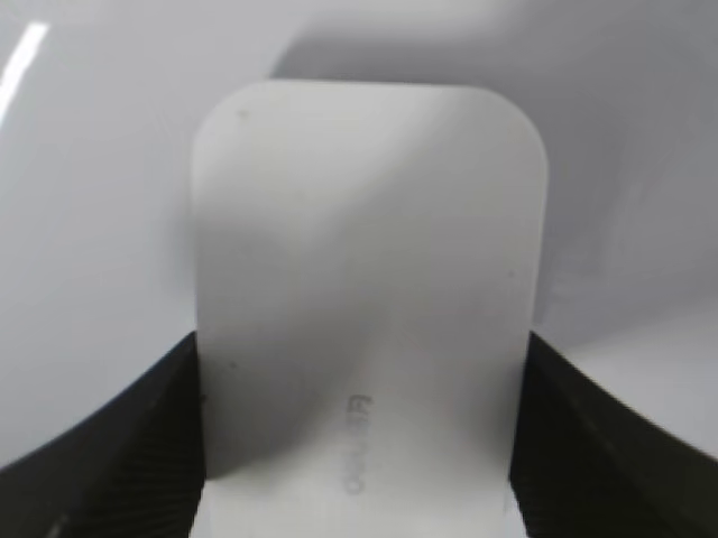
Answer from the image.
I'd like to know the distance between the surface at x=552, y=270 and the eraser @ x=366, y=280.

6.4cm

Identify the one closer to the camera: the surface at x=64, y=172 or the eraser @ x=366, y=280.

the eraser @ x=366, y=280

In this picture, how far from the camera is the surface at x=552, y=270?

14.1cm

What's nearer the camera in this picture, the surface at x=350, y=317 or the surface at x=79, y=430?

the surface at x=79, y=430

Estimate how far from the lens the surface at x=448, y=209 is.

9.4cm

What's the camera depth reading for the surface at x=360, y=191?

9.4cm

